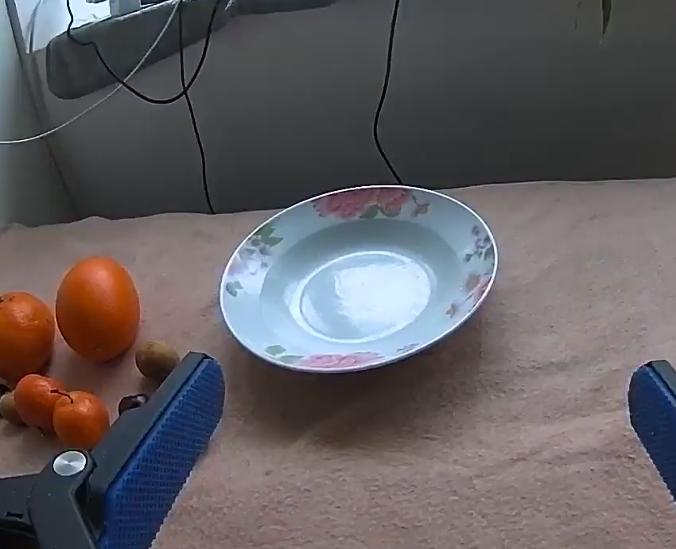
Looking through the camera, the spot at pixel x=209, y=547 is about two hundred eight millimetres away.
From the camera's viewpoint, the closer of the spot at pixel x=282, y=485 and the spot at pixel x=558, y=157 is the spot at pixel x=282, y=485.
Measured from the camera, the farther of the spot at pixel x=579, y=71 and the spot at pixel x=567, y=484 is the spot at pixel x=579, y=71.
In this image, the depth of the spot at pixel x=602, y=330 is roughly two hundred sixty-two millimetres.
